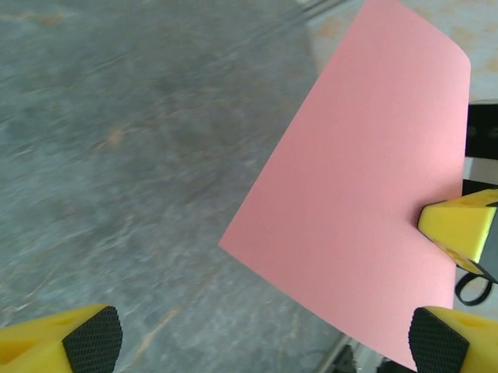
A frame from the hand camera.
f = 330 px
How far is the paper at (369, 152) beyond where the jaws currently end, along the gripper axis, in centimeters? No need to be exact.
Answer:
11 centimeters.
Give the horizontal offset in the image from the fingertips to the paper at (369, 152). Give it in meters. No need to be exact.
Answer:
0.06 meters to the right.
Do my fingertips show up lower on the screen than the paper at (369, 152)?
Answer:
Yes.
